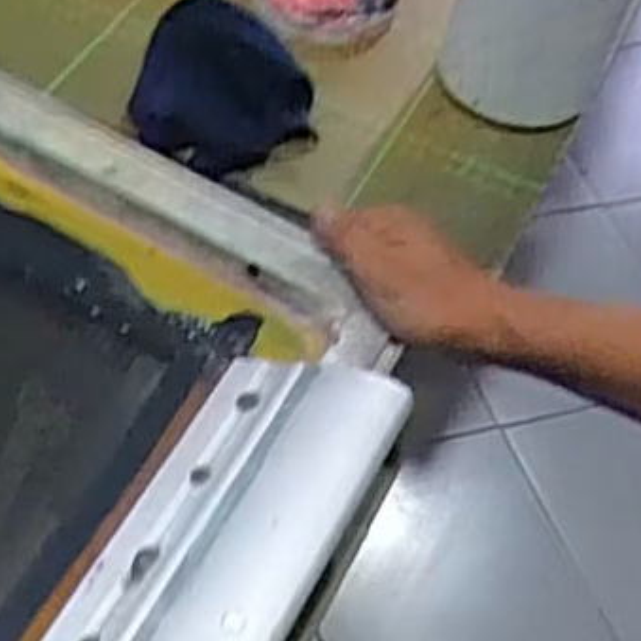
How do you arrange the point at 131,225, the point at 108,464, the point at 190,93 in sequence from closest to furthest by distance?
the point at 108,464, the point at 131,225, the point at 190,93

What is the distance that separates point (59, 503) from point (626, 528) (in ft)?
4.978

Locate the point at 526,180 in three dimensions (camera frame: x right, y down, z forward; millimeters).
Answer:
(129, -87, 778)

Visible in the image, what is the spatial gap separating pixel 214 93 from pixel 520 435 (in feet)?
3.797

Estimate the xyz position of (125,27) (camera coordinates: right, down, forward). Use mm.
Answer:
(-127, -189, 779)

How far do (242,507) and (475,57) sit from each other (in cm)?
36.3

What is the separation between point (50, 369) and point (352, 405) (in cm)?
16.0

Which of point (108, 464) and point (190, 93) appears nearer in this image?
point (108, 464)

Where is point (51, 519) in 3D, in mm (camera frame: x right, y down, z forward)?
(-126, 93, 537)

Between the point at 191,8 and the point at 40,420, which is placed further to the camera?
the point at 191,8

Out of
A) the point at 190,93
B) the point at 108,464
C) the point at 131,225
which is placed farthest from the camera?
the point at 190,93

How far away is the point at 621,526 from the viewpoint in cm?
190.6

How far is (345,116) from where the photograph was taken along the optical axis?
30.99 inches

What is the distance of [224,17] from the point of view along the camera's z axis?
0.810m

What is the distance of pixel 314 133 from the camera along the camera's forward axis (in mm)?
768

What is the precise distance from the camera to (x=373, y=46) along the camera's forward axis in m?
0.832

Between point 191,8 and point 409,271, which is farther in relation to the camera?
point 191,8

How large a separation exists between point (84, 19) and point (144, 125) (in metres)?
0.219

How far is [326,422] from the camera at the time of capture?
0.551 metres

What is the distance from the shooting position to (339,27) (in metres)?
0.832

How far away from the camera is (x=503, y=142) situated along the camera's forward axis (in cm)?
77.5

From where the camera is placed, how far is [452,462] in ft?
5.803

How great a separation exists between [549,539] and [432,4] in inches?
47.04
